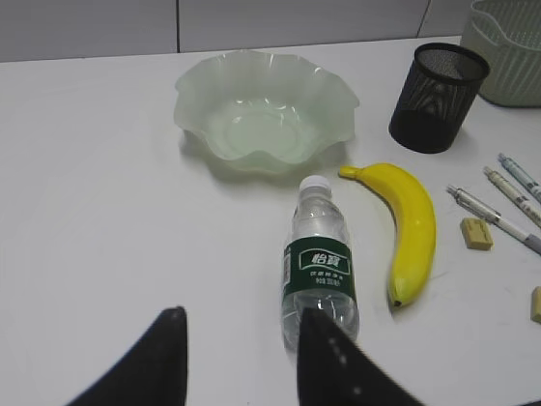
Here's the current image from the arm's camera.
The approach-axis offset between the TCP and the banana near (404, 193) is 35 cm.
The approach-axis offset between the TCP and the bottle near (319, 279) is 22 cm.
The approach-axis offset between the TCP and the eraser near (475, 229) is 34 cm.
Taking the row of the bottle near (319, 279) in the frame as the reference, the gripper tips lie below it.
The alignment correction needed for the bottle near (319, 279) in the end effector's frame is 6 cm right and 10 cm down.
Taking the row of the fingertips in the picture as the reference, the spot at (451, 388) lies below it.
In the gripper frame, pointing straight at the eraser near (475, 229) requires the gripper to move down.
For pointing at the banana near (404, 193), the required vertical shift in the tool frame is down.
